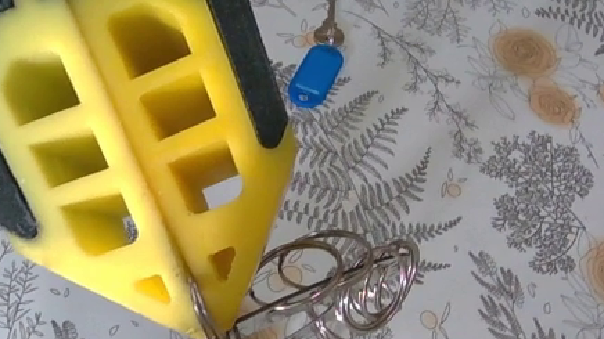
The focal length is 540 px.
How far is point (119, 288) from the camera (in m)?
0.09
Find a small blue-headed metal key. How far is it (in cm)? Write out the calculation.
Location: (315, 78)
Edges: (309, 50), (341, 65)
Span in pixels = √((341 - 309)² + (65 - 50)²) = 35 px
Physical span ≈ 2.1 cm
Depth = focal length · physical span / span in pixels = 540 · 2.1 / 35 = 32.4 cm
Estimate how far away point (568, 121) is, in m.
0.31
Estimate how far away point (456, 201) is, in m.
0.28
